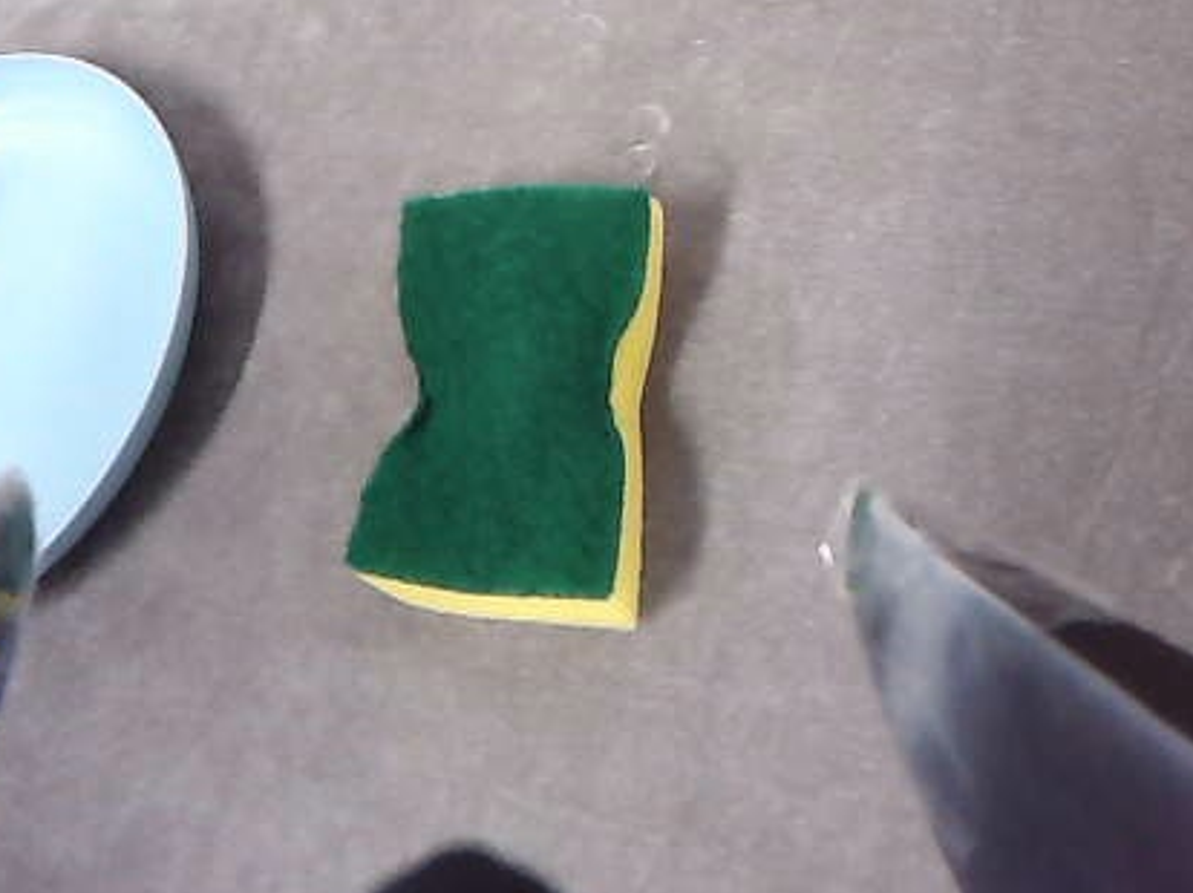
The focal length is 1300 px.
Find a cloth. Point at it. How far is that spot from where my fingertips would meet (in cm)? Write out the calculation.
Where the fingertips would meet: pixel (442, 517), depth ≈ 13.4 cm
Cloth: pixel (514, 396), depth ≈ 30.4 cm
Ahead = object depth - fingertip depth = 30.4 - 13.4 = 17.0 cm
Right of the fingertips ≈ 1.7 cm
Down from the fingertips ≈ 0.4 cm
Total distance = sqrt(ahead^2 + right^2 + down^2) = sqrt(17.0^2 + 1.7^2 + 0.4^2) = 17.1 cm
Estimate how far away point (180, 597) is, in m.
0.36
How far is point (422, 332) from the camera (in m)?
0.33
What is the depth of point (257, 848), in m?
0.32
